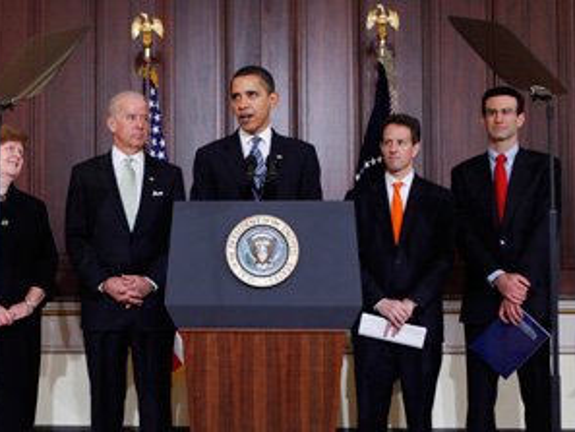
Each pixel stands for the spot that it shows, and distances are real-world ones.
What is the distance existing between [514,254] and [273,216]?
1.56 m

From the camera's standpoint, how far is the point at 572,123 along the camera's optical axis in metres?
5.41

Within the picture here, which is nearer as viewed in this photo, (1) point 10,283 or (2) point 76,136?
(1) point 10,283

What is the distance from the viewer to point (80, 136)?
5.29 metres

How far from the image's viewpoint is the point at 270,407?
281 centimetres

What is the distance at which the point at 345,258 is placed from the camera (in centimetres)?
287

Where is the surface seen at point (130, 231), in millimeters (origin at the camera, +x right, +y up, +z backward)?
(-633, -63, -3823)

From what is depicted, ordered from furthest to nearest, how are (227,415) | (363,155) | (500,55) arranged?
(363,155) > (500,55) > (227,415)

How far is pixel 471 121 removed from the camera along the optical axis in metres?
5.41

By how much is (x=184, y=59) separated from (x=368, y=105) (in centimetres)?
106

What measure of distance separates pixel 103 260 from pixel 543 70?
72.1 inches

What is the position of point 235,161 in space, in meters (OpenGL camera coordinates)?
(-0.20, 0.21, -3.73)

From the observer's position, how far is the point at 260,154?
368 centimetres

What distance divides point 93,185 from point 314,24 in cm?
205

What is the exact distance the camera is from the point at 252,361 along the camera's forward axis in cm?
282

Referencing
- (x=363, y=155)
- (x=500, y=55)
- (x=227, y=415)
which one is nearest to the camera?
(x=227, y=415)

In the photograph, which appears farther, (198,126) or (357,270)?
(198,126)

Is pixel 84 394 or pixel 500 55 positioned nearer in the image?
pixel 500 55

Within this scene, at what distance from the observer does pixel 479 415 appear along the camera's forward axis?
4.08 metres

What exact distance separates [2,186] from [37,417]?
5.37 feet

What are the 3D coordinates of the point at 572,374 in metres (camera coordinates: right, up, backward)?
(1.46, -0.82, -5.13)

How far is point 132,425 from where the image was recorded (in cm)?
504

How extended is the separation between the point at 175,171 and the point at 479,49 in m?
1.33
